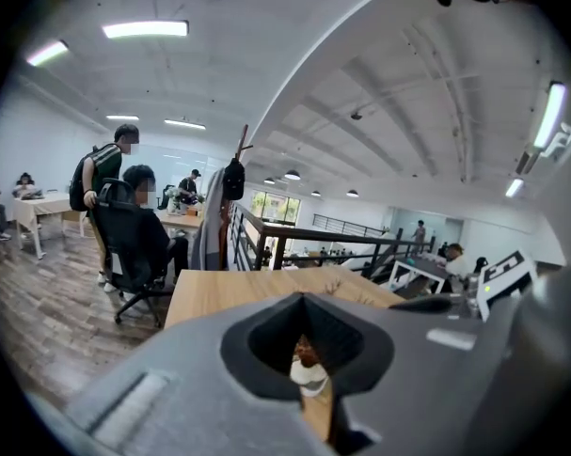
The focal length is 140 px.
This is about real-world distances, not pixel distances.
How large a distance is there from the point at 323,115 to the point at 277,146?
2.47 metres

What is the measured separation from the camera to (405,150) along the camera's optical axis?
3.04 metres

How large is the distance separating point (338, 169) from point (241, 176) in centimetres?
609.4

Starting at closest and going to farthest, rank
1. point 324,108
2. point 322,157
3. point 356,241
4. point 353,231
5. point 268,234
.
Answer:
point 268,234, point 356,241, point 324,108, point 322,157, point 353,231

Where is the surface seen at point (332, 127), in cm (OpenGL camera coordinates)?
(124.0, 274.9, -323.6)

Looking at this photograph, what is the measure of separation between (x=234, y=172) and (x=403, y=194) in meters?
6.34

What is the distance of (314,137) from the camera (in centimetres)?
400.1

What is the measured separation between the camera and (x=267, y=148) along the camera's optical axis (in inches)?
186.86

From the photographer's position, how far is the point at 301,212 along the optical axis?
6.66 m

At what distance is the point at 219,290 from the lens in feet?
1.89

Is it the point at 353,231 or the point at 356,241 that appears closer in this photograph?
the point at 356,241

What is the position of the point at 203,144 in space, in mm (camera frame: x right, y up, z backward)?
(-2686, 2679, -3891)

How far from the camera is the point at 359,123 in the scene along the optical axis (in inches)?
108.24

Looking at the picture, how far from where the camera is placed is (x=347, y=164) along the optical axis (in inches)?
192.69

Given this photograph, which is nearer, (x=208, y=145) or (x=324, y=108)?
(x=324, y=108)

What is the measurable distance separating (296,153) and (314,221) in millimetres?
3153

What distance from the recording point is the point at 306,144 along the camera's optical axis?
14.271 ft

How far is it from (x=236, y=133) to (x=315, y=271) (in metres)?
5.04

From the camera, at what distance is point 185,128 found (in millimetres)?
3491

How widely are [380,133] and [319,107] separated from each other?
1.77 metres

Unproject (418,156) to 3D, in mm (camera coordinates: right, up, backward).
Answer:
(4001, 2192, -2988)

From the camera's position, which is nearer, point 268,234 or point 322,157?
point 268,234

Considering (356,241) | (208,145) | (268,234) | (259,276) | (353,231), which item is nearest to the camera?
(259,276)
